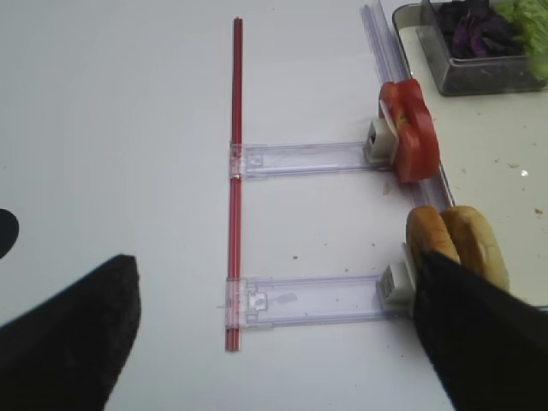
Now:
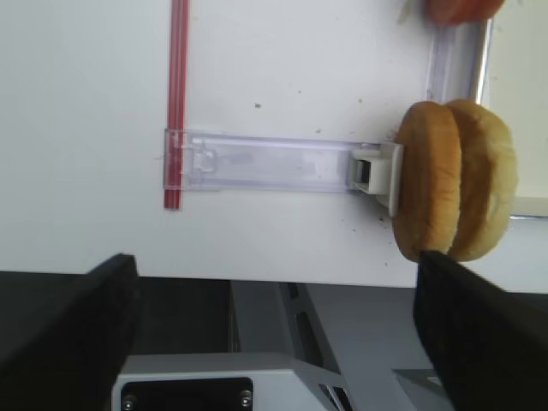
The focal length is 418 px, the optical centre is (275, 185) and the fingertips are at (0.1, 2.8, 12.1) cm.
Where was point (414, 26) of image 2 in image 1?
[396, 195]
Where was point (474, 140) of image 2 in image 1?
[454, 221]
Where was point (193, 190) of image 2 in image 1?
[250, 328]
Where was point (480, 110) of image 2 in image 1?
[452, 208]
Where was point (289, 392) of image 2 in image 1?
out of view
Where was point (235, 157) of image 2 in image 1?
[282, 298]
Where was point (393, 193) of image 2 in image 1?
[414, 285]
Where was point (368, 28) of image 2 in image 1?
[364, 199]
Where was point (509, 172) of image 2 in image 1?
[484, 224]
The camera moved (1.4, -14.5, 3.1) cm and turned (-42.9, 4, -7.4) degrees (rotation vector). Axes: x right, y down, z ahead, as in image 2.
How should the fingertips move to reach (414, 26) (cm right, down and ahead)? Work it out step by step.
Same point in image 1: (396, 195)
Lens distortion: small
Corrected for the turn = (396, 195) rotated by (42.9, -4, 7.4) degrees = (418, -158)
Parallax in y = -158 - 26 = -184 px
Pixels from centre = -158 - 185 = -343 px
Depth = (focal length * move down - pixels from centre * move ahead) / parallax = (418 * (-14.5) - (-343) * 3.1) / (-184) = (-6061 - (-1063.3)) / (-184) = -4997.7 / (-184) = 27.2 cm
Right of the camera = (x - centre x) * depth / focal length = (414 - 275) * 27.2 / 418 = 9.0 cm
Down from the camera = (y - centre y) * depth / focal length = (26 - 185) * 27.2 / 418 = -10.3 cm
From the fingertips = (right, down, depth) - fingertips = (9.0, -10.3, 27.2) - (0.1, 2.8, 12.1) = (8.9, -13.1, 15.1) cm
Between the fingers? no
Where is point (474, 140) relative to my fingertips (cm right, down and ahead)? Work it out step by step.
Same point in image 1: (454, 221)
Lens distortion: small
Corrected for the turn = (454, 221) rotated by (42.9, -4, 7.4) degrees = (472, -105)
Parallax in y = -105 - 140 = -245 px
Pixels from centre = -105 - 185 = -290 px
Depth = (focal length * move down - pixels from centre * move ahead) / parallax = (418 * (-14.5) - (-290) * 3.1) / (-245) = (-6061 - (-899)) / (-245) = -5162 / (-245) = 21.1 cm
Right of the camera = (x - centre x) * depth / focal length = (474 - 275) * 21.1 / 418 = 10.0 cm
Down from the camera = (y - centre y) * depth / focal length = (140 - 185) * 21.1 / 418 = -2.3 cm
From the fingertips = (right, down, depth) - fingertips = (10.0, -2.3, 21.1) - (0.1, 2.8, 12.1) = (9.9, -5.1, 9.0) cm
Between the fingers? no
